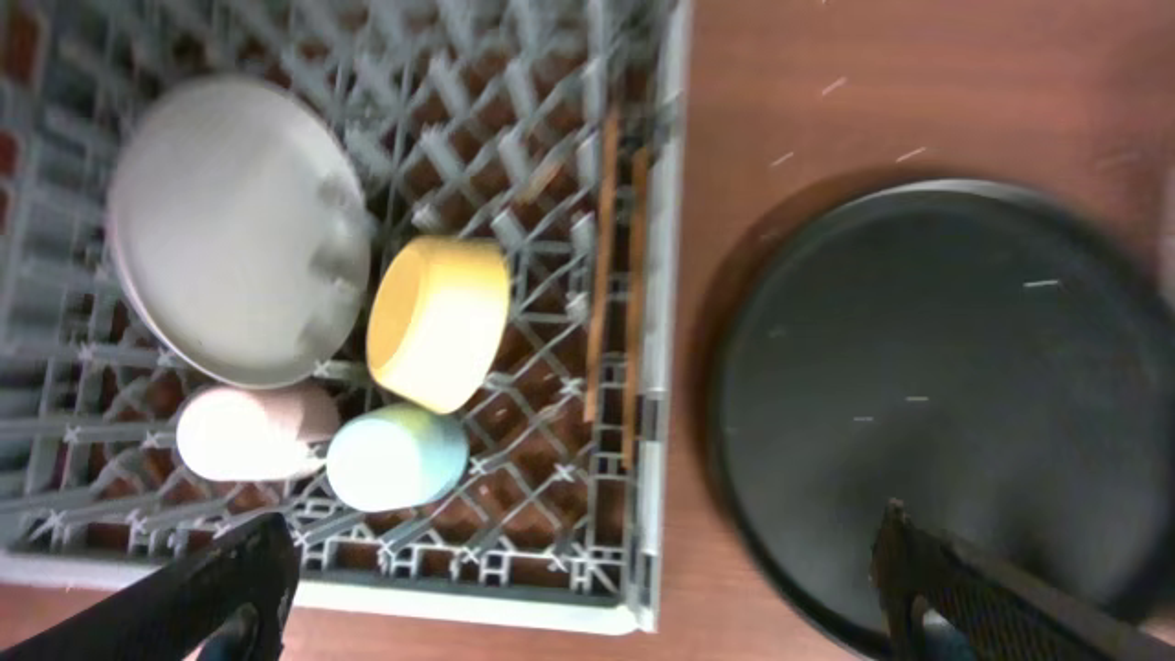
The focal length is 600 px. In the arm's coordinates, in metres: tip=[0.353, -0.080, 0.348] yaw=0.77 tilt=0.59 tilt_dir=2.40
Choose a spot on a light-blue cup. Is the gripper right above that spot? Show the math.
Light-blue cup: pixel (397, 456)
Spot straight below the gripper: (607, 437)
Offset right in the picture ≈ -0.124 m
Offset up in the picture ≈ -0.008 m
Picture right, in the arm's axes = (cos(yaw), sin(yaw)) = (cos(0.77), sin(0.77)) = (0.718, 0.696)
Picture up, in the arm's axes = (-sin(yaw), cos(yaw)) = (-0.696, 0.718)
Move = offset right × picture right + offset up × picture up = -0.124 × (0.718, 0.696) + (-0.008) × (-0.696, 0.718) = (-0.083, -0.092) m
Goal = tip + move = (0.353, -0.080) + (-0.083, -0.092) = (0.270, -0.172) m
Distance to move = √((-0.083)² + (-0.092)²) = 0.124 m
Lined up (within 0.02 m)? 0.124 ≥ 0.02, so no
